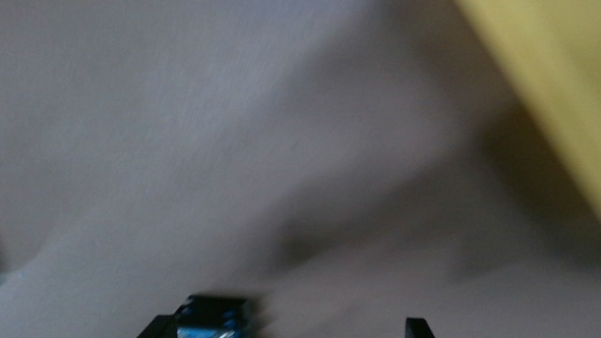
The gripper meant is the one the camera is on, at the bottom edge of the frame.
- the whole yellow tray at [554, 3] side relative to gripper (left/right): right
- up/down move to align with the whole yellow tray at [554, 3] (tool frame): up 0.130 m
